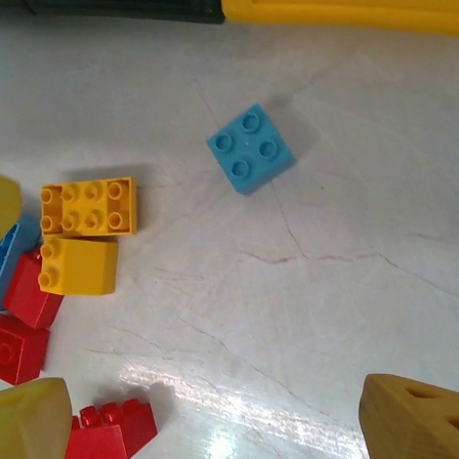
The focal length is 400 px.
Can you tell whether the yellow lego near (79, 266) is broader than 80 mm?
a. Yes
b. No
b. No
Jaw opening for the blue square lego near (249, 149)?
32 mm
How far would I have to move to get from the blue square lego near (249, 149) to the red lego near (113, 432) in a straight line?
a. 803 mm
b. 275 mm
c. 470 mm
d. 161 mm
d. 161 mm
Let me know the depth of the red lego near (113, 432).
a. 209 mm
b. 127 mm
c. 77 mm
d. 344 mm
a. 209 mm
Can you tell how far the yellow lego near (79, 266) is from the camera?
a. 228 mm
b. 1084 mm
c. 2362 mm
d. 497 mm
a. 228 mm
